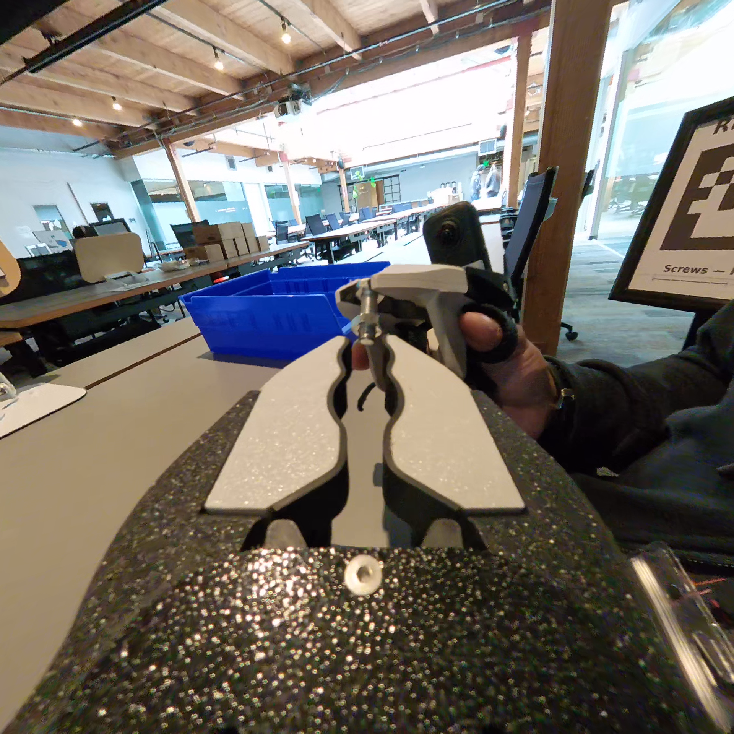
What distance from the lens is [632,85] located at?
3.850m

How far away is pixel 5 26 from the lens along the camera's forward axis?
213.4 cm

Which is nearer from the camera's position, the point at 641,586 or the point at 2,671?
the point at 641,586

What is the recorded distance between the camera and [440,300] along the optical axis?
0.149 m

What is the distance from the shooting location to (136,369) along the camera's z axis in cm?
51.8

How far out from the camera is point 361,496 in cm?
22.8

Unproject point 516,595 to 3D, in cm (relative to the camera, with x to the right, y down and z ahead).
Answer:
(2.3, 3.6, 4.8)

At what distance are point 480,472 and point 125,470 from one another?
342 mm

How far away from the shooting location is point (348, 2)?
13.091 feet

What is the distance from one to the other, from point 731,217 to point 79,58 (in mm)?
7164

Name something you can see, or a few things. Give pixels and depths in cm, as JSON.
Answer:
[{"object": "blue plastic bin", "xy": [258, 317], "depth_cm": 43.9}, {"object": "short silver steel hex-head bolt", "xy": [363, 306], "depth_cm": 14.0}]

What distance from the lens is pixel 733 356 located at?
0.809 feet

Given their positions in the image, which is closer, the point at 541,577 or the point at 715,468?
the point at 541,577

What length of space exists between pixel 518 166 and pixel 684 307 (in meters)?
5.767

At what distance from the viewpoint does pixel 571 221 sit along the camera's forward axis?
136.8cm

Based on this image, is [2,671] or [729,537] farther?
[2,671]

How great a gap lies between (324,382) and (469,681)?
7.5 centimetres

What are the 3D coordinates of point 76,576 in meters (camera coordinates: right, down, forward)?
(-0.189, 0.137, 0.201)
